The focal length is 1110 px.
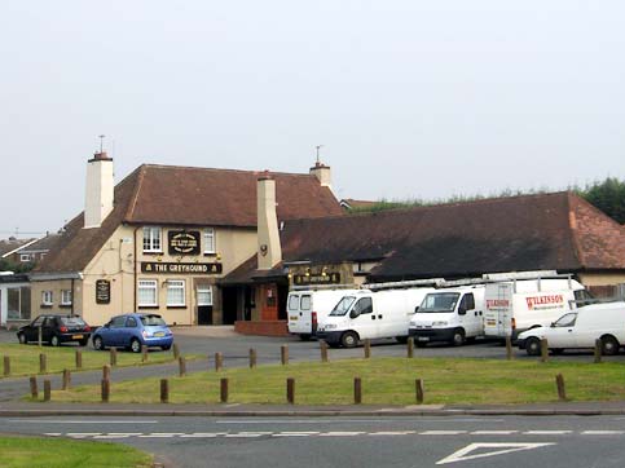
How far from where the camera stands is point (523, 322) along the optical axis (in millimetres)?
38862

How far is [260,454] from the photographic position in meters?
16.9

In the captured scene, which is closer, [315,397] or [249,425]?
[249,425]

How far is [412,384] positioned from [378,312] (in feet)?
54.0

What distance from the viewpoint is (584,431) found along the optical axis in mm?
18352

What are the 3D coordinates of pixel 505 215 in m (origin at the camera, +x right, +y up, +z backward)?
(9.22, 0.90, -53.30)

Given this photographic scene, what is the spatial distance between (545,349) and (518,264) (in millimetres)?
17017

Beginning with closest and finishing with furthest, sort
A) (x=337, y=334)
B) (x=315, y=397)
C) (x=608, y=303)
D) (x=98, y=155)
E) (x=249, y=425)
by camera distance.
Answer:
(x=249, y=425) → (x=315, y=397) → (x=608, y=303) → (x=337, y=334) → (x=98, y=155)

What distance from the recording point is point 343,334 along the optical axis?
4344 centimetres

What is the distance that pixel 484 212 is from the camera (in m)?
54.7

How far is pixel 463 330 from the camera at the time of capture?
4108 centimetres

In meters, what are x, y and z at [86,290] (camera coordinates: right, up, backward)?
(-12.09, -3.00, -59.52)

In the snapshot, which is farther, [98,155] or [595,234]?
[98,155]

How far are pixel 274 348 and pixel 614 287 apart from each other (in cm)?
1385

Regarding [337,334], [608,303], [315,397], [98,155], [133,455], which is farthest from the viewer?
[98,155]

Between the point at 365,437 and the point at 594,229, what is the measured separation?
32468 mm

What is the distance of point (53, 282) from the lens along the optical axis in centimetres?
6221

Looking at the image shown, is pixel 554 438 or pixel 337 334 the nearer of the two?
pixel 554 438

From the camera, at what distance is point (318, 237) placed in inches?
2437

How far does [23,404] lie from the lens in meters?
27.8

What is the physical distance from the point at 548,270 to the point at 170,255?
2469 cm

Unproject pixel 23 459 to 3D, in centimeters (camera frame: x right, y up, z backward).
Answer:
(-414, -324, -1598)

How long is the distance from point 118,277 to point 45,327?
1146 centimetres
